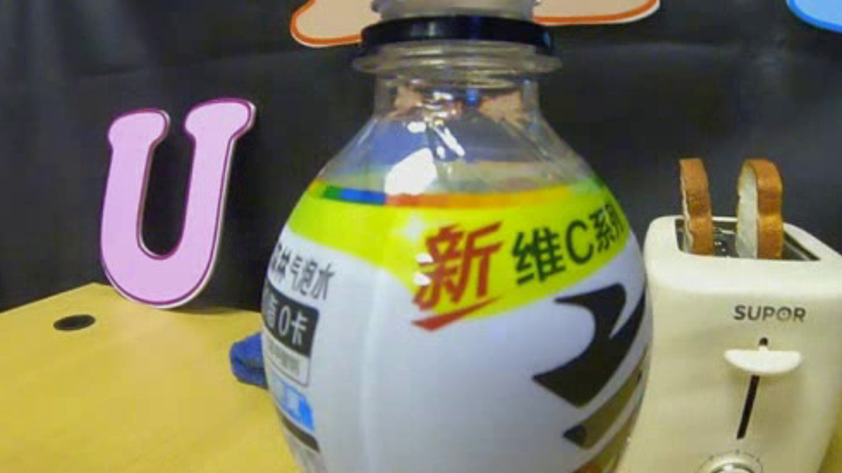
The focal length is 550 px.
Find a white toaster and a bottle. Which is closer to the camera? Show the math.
White toaster: at (751, 315), depth ≈ 21.2 cm
Bottle: at (454, 301), depth ≈ 6.1 cm
Depths: 6.1 < 21.2
Answer: bottle
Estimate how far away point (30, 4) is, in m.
0.640
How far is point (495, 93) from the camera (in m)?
0.078
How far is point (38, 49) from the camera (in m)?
0.649
